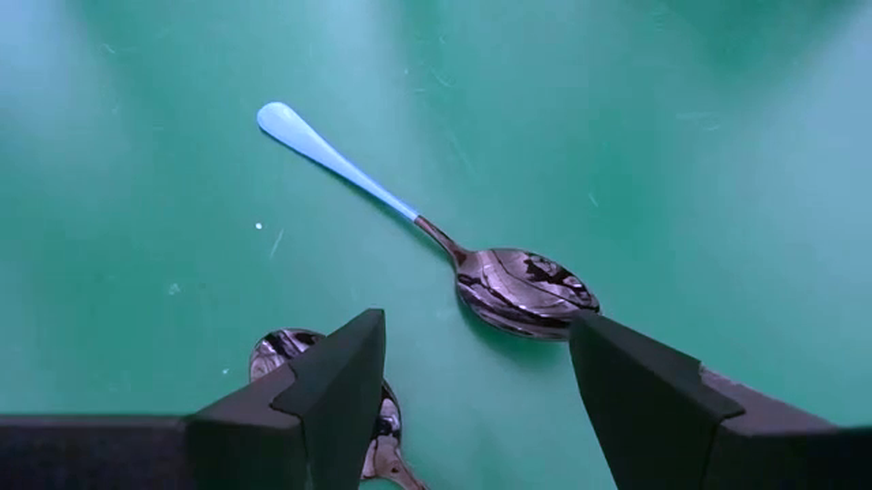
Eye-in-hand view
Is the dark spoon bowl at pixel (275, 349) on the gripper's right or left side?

left

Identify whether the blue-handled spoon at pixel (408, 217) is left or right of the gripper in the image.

left

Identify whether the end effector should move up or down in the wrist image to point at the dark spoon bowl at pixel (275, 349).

down

